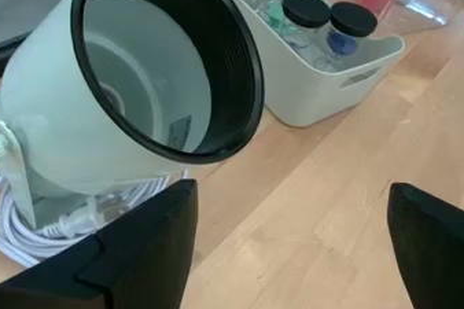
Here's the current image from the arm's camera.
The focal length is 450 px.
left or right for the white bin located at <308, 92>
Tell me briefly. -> Pretty sure it's right.
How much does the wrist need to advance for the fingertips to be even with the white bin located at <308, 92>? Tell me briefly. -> Estimated 287 mm.
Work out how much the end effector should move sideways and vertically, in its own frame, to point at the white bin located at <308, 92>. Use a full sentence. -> Move the gripper 41 mm to the right and 56 mm down.
